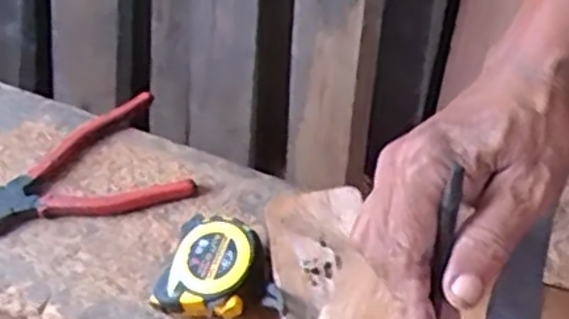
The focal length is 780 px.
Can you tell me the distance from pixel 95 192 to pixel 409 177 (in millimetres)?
336

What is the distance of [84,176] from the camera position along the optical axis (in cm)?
63.1

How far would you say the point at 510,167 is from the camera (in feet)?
1.161

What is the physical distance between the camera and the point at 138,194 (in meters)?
0.616

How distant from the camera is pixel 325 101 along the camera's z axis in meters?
1.166

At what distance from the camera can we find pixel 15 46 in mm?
1253

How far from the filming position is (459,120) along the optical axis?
37.2 centimetres

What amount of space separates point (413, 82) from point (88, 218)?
70.6 cm

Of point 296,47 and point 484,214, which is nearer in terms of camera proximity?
point 484,214

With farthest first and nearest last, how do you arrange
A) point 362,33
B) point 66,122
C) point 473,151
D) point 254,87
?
1. point 254,87
2. point 362,33
3. point 66,122
4. point 473,151

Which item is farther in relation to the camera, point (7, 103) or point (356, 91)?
point (356, 91)

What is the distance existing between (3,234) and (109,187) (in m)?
0.086

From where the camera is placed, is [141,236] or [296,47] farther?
[296,47]

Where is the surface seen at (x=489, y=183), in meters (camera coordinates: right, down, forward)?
(0.096, 0.011, 0.363)

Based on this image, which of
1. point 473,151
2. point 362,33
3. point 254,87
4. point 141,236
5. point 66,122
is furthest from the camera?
point 254,87

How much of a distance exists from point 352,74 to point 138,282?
64.2 cm

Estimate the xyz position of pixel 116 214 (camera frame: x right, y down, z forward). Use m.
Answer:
(-0.130, 0.043, 0.612)

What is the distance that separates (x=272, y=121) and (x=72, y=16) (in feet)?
1.151

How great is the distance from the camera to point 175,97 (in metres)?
1.247

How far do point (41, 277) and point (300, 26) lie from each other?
0.644 meters

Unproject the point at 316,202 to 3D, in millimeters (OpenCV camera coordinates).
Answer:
(23, 31, 565)

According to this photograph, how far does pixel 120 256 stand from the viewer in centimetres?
59.0

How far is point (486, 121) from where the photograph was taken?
0.360 meters
